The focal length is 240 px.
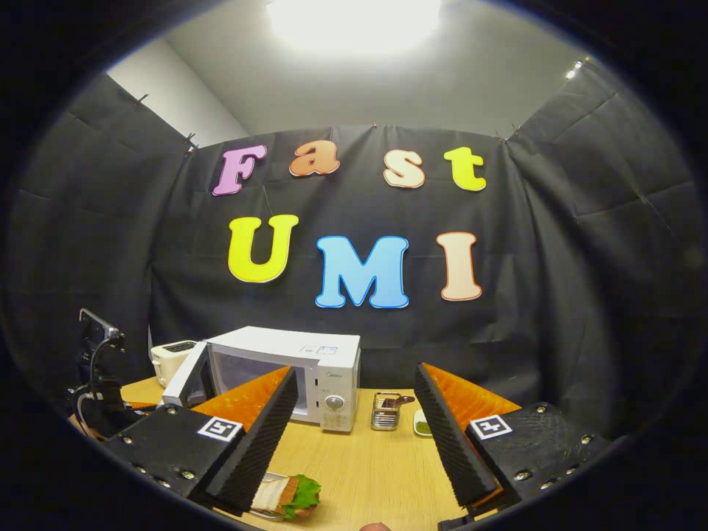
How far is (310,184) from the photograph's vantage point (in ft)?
3.128

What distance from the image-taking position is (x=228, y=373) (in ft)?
1.828

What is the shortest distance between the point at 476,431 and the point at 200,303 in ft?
3.657

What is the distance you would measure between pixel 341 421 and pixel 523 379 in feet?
2.539

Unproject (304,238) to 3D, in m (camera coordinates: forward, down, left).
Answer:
(0.912, -0.121, 0.197)

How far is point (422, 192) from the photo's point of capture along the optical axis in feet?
3.036

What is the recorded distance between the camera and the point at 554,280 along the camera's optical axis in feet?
2.177

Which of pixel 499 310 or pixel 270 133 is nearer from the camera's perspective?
pixel 499 310

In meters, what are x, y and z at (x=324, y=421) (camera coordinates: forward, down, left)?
(0.457, 0.432, 0.072)

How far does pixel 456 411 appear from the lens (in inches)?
3.28

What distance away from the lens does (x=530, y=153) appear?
2.443 feet

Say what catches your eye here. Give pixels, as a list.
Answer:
- sandwich [290, 493]
- wall [581, 295]

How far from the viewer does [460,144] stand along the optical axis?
0.962 meters

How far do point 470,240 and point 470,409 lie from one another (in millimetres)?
906

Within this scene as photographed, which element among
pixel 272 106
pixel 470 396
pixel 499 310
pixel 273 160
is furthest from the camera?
pixel 272 106

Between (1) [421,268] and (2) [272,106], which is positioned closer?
(1) [421,268]

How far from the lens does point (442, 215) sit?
89.8cm

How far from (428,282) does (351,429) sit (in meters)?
0.627
